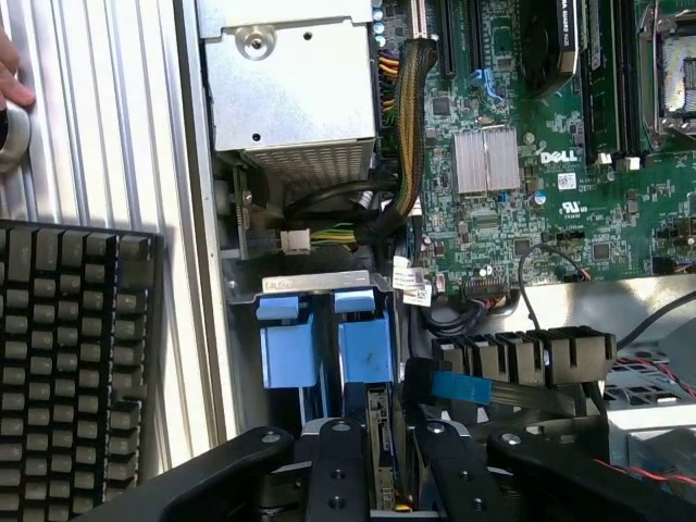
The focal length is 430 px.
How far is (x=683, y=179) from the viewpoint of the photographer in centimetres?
31.1

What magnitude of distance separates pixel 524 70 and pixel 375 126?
17.8 centimetres

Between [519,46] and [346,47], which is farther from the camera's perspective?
[519,46]

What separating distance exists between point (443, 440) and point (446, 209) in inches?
9.19

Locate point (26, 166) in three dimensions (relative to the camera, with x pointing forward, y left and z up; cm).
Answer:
(33.6, 25.5, 7.9)

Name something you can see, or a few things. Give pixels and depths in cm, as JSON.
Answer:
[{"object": "disk", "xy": [381, 442], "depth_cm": 18.7}]

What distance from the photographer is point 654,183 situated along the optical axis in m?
0.311

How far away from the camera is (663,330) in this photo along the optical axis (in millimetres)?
320

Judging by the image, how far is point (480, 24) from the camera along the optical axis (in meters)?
0.300

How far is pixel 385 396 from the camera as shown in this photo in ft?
0.607

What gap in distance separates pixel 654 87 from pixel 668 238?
4.30 inches

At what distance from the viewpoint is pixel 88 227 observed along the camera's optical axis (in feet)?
1.050

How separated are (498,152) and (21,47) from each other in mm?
374

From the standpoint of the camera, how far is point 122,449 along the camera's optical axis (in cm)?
31.1

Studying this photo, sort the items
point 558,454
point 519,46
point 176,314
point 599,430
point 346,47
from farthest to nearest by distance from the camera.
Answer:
point 176,314 > point 519,46 > point 599,430 > point 346,47 > point 558,454

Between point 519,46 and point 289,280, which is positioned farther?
point 519,46

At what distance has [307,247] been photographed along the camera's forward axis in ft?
0.761

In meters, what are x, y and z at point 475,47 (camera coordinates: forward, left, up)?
(0.298, -0.090, 0.153)
